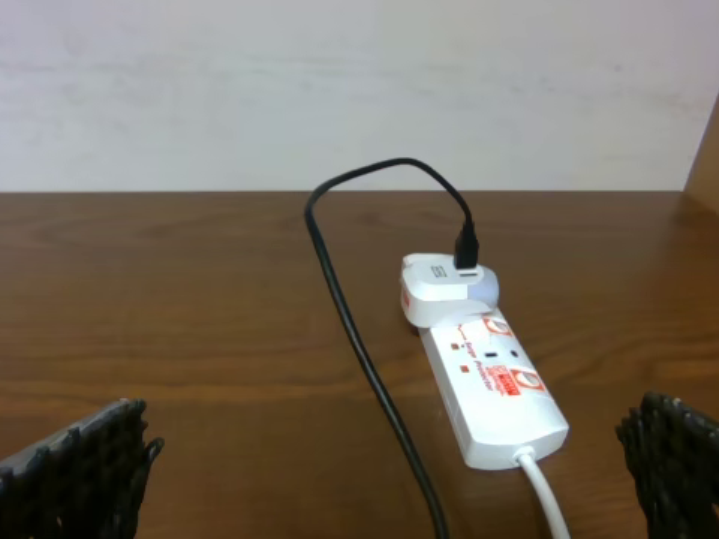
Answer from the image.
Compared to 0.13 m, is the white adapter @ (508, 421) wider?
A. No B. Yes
A
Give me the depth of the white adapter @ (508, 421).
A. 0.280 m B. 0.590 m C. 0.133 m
A
